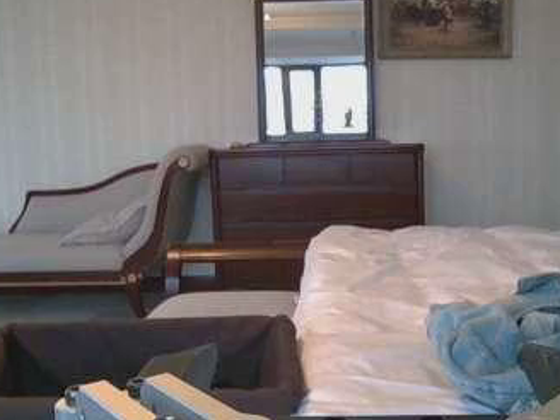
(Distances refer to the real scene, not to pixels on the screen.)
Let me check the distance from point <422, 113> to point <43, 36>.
About 7.6 feet
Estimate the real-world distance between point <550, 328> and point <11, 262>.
About 10.6 feet
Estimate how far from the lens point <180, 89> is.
About 13.5 feet
